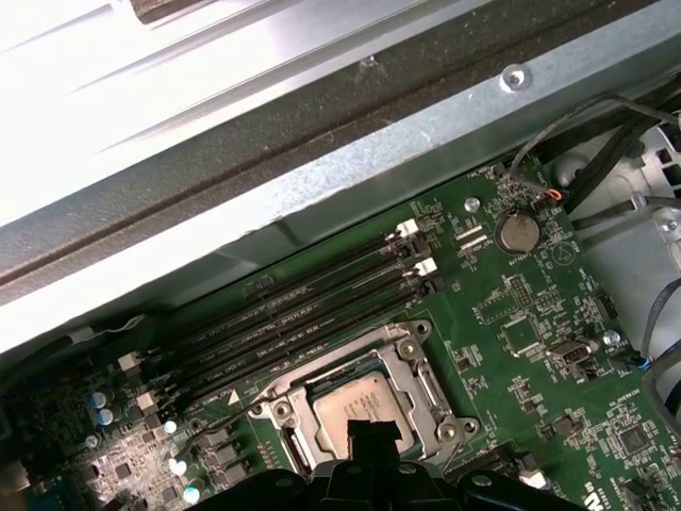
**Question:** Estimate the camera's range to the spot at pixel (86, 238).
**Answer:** About 2.7 inches.

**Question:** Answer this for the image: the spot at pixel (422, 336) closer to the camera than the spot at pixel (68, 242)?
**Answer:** No.

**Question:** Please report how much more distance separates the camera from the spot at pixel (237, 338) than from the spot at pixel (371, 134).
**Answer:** About 5.7 inches.

